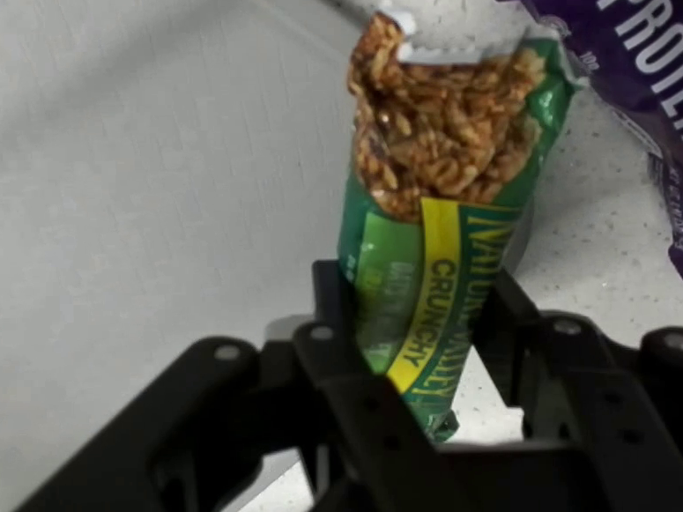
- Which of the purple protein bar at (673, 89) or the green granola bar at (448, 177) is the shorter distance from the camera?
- The green granola bar.
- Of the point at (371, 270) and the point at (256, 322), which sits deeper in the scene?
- The point at (256, 322).
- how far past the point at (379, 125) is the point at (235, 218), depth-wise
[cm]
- 11.6 centimetres.
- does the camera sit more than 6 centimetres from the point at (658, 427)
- Yes.
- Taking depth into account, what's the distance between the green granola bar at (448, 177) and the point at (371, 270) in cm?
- 2.9 centimetres.
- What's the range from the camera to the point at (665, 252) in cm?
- 25.7 centimetres.
